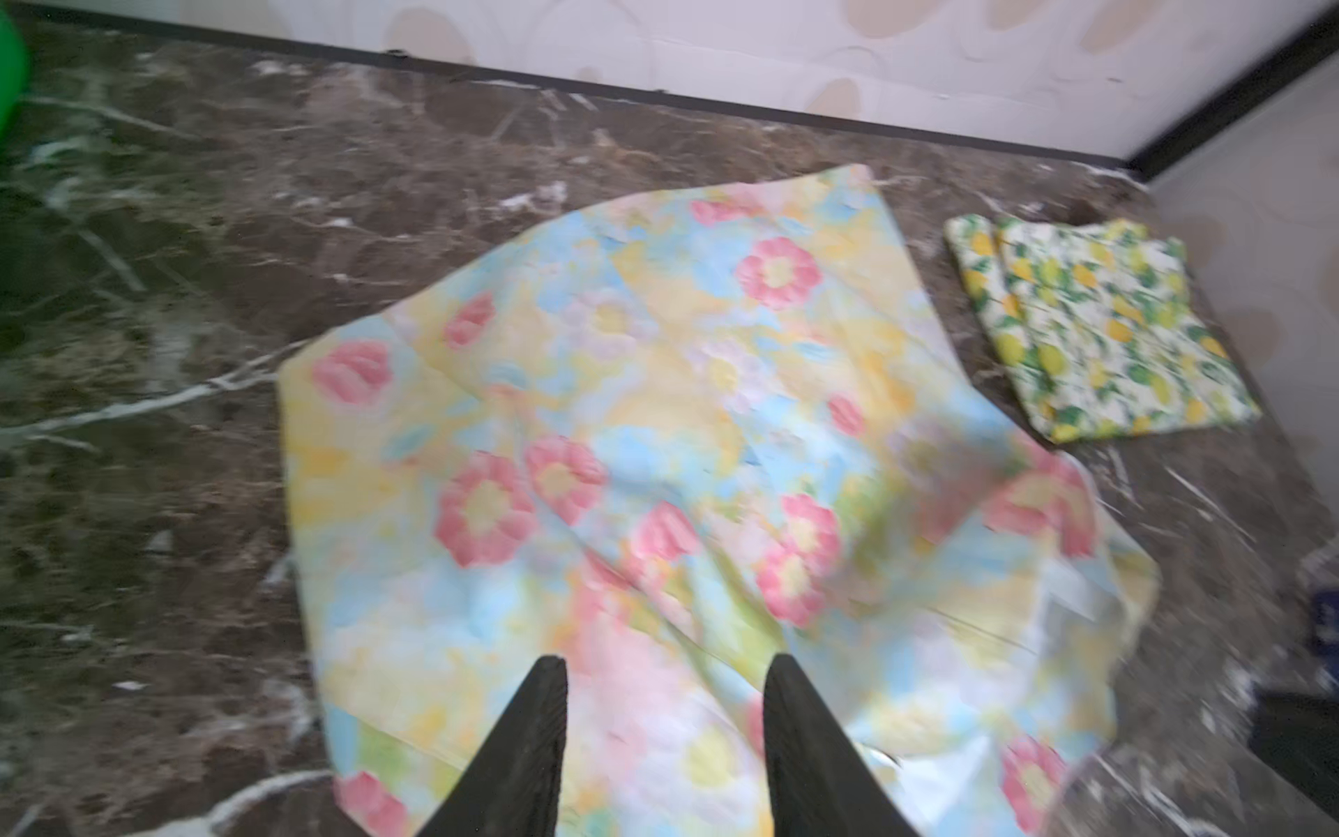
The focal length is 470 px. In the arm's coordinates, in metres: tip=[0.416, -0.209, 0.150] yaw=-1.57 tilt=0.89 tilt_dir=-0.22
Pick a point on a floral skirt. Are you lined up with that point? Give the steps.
Floral skirt: at (653, 434)
Where the gripper would land if lowered straight down: (584, 657)
Error right in the picture ≈ 0.032 m
Error up in the picture ≈ 0.102 m
Picture right, in the arm's axes = (cos(yaw), sin(yaw)) = (cos(-1.57), sin(-1.57)) = (0.001, -1.000)
Picture up, in the arm's axes = (-sin(yaw), cos(yaw)) = (1.000, 0.001)
Move = error right × picture right + error up × picture up = 0.032 × (0.001, -1.000) + 0.102 × (1.000, 0.001) = (0.102, -0.032) m
Goal = tip + move = (0.416, -0.209) + (0.102, -0.032) = (0.518, -0.241) m
Length of the move = √(0.102² + (-0.032)²) = 0.107 m
Lined up (within 0.02 m)? 0.107 ≥ 0.02, so no
